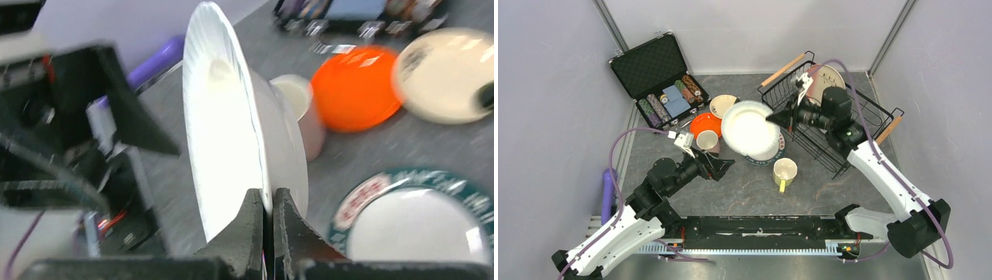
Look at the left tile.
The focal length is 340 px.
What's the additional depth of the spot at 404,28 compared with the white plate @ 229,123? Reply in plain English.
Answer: My estimate is 27.3 centimetres.
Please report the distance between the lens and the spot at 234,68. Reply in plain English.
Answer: Somewhere near 19.1 centimetres.
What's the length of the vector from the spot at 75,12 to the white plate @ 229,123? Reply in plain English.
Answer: Looks like 58.8 centimetres.
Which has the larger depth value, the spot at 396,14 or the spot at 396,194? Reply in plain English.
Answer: That would be the spot at 396,14.
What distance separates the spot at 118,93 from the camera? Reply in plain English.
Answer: 32.9 centimetres from the camera.
